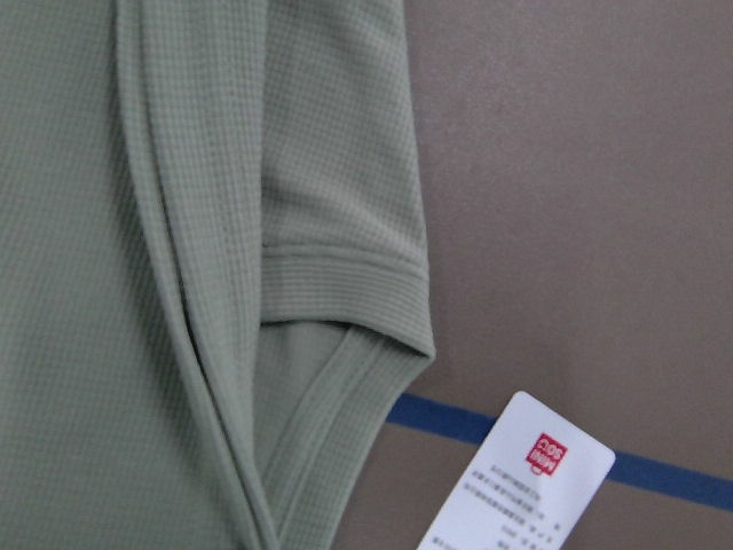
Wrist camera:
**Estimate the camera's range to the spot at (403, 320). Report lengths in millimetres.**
I'd estimate 152 millimetres.

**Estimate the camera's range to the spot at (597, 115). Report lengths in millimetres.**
I'd estimate 175 millimetres.

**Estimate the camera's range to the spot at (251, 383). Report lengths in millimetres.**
I'd estimate 149 millimetres.

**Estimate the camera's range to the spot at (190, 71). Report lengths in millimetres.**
I'd estimate 148 millimetres.

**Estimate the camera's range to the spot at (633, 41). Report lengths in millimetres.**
I'd estimate 178 millimetres.

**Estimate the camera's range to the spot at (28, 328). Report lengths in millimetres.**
I'd estimate 143 millimetres.

